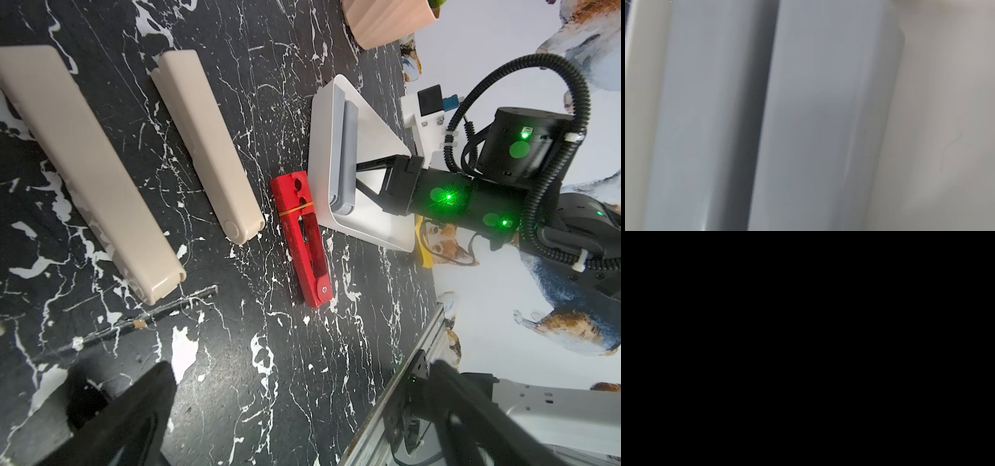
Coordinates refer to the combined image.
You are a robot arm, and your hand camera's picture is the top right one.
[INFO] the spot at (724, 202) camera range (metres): 0.08
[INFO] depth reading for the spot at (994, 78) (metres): 0.08
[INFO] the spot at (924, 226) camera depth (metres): 0.09
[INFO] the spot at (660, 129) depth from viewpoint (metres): 0.09
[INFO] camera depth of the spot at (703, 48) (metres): 0.08
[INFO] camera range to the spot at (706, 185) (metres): 0.08
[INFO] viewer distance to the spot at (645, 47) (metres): 0.09
